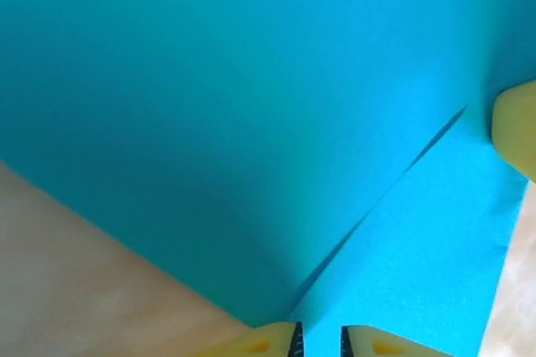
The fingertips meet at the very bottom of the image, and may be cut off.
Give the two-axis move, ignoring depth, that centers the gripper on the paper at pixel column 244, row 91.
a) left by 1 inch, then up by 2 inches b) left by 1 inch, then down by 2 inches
a)
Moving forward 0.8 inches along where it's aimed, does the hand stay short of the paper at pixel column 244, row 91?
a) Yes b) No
b)
